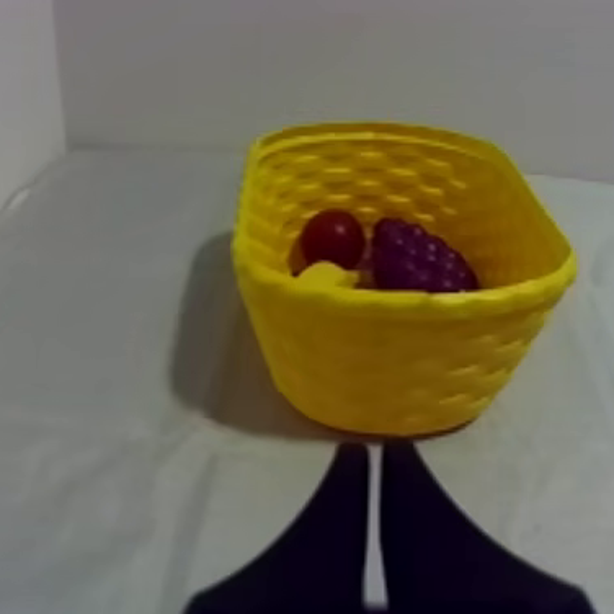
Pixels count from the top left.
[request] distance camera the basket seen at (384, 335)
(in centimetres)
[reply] 30.5 cm
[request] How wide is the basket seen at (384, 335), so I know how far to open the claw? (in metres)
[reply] 0.176 m
